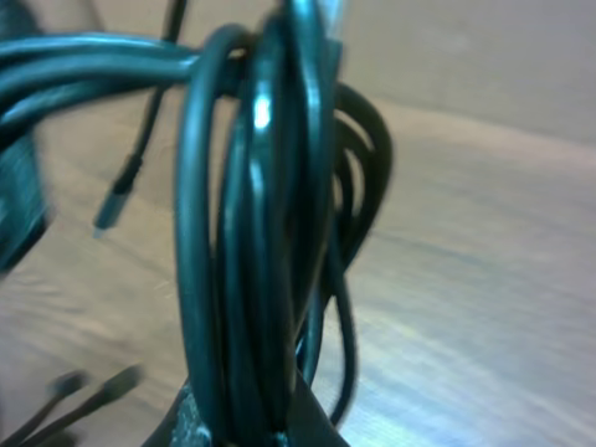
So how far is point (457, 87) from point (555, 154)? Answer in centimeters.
16.1
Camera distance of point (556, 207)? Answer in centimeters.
50.8
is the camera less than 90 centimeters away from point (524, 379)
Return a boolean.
True
